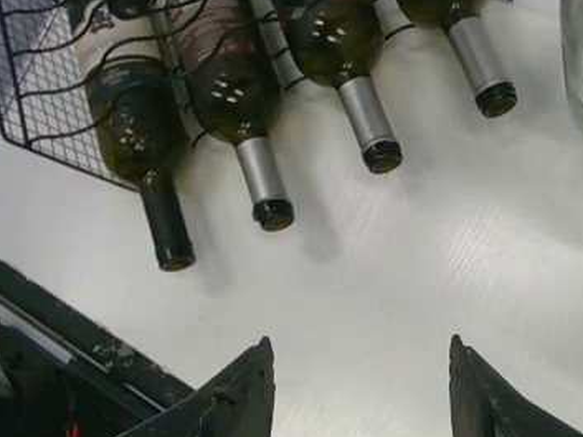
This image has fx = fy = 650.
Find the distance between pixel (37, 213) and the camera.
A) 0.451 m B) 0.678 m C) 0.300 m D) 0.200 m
B
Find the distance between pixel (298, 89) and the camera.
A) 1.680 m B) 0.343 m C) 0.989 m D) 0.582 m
D
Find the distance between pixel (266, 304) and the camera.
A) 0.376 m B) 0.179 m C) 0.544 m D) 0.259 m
C
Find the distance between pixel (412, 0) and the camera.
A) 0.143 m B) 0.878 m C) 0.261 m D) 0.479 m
D
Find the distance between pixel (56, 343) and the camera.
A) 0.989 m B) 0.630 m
B
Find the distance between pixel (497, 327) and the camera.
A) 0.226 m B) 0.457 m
B
